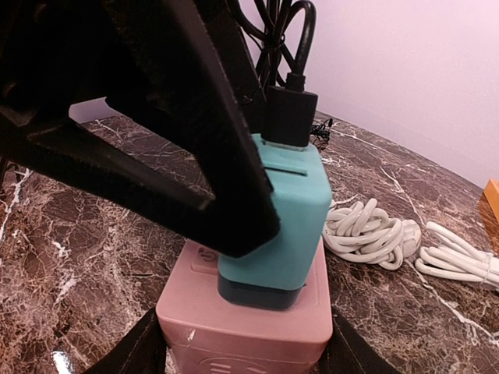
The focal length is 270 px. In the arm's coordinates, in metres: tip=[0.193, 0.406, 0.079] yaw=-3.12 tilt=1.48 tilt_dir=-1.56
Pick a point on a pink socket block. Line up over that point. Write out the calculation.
Pink socket block: at (215, 336)
Going straight down, the gripper lands at: (243, 323)
Gap right in the image ≈ -0.009 m
Gap up in the image ≈ -0.014 m
Image right, in the arm's axes = (cos(yaw), sin(yaw)) = (cos(-3.12), sin(-3.12)) = (-1.000, -0.022)
Image up, in the arm's axes = (-sin(yaw), cos(yaw)) = (0.022, -1.000)
Move = gap right × image right + gap up × image up = -0.009 × (-1.000, -0.022) + (-0.014) × (0.022, -1.000) = (0.009, 0.014) m
New position = tip + move = (0.193, 0.406) + (0.009, 0.014) = (0.202, 0.420) m
Length of the move = √(0.009² + 0.014²) = 0.017 m
Lined up before the move (within 0.02 m)? 0.017 < 0.02, so yes
